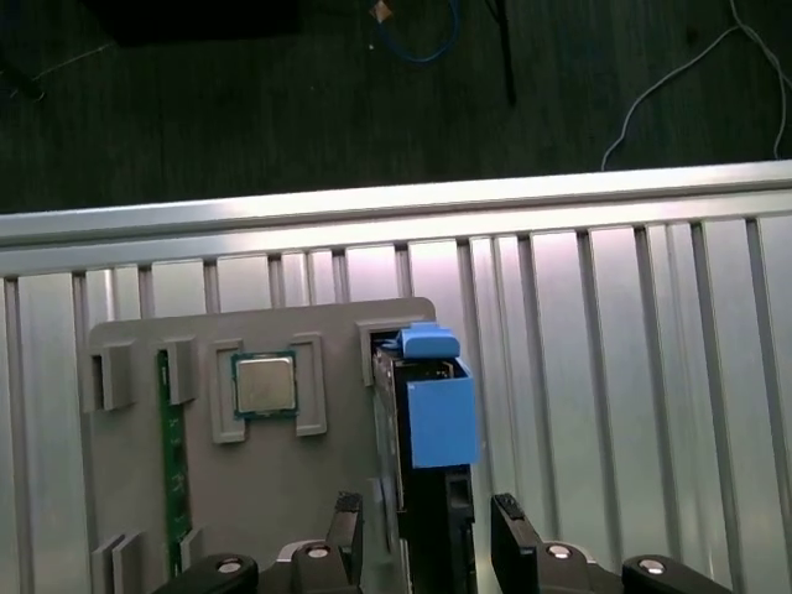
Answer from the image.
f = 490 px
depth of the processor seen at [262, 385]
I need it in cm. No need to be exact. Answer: Around 28 cm
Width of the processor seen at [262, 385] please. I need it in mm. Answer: Around 34 mm
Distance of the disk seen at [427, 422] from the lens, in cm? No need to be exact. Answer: Around 15 cm
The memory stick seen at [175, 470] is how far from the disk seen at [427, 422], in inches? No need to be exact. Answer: Around 7 in
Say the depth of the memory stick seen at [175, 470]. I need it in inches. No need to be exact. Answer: Around 11 in
